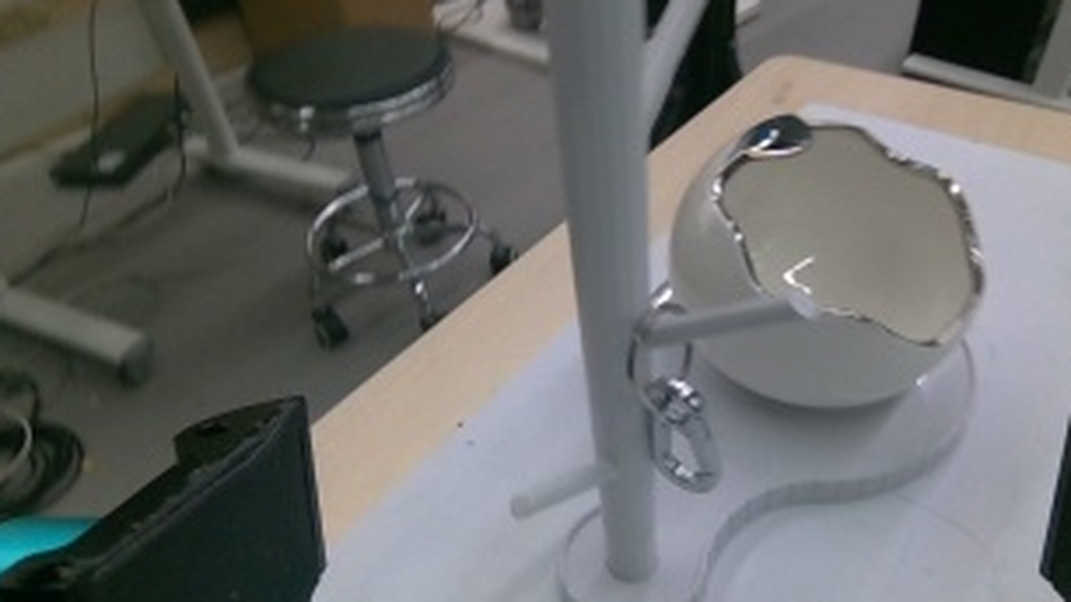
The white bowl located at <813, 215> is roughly 0.12 m across.
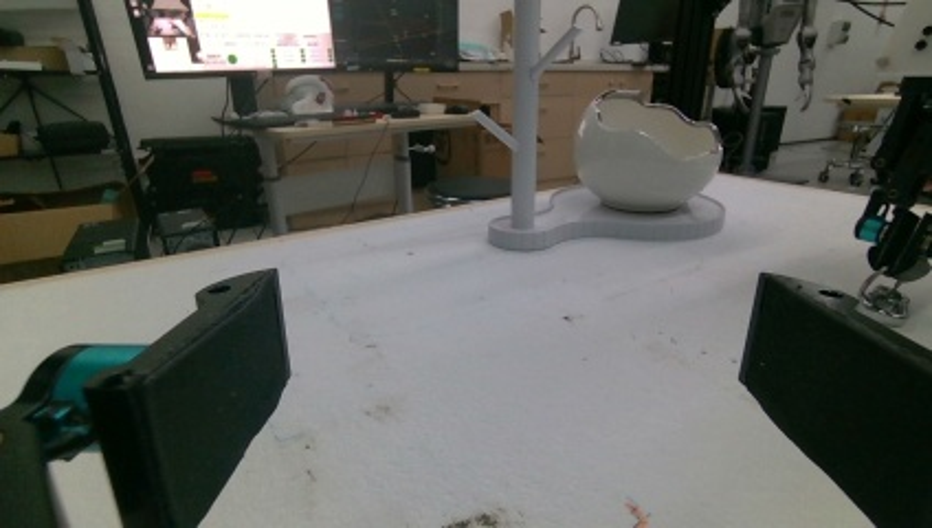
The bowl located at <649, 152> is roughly 0.13 m across.
